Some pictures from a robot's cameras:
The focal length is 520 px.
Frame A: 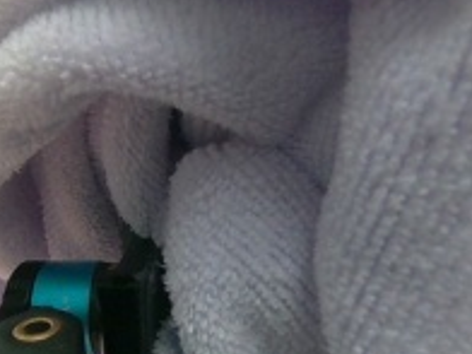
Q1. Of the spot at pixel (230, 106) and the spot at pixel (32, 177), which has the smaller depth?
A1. the spot at pixel (230, 106)

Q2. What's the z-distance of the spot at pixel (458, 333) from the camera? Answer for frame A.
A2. approx. 6.0 cm

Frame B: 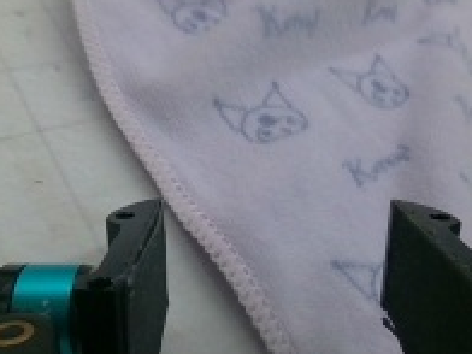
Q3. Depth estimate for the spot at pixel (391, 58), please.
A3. approx. 19.6 cm

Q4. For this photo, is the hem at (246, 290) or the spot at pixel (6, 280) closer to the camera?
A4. the spot at pixel (6, 280)

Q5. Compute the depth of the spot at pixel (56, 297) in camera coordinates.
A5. approx. 7.4 cm

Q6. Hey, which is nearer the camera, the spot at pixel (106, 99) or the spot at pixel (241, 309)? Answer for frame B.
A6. the spot at pixel (241, 309)

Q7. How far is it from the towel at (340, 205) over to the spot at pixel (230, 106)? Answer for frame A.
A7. approx. 2.1 cm

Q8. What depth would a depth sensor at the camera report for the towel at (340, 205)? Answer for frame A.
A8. approx. 6.6 cm

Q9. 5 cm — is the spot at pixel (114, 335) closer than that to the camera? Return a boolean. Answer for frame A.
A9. false

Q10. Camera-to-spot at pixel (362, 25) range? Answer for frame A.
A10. approx. 6.5 cm

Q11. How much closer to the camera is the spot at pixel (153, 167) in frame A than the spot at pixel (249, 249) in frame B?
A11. 2.7 cm

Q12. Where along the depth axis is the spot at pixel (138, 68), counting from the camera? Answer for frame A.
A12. approx. 7.0 cm

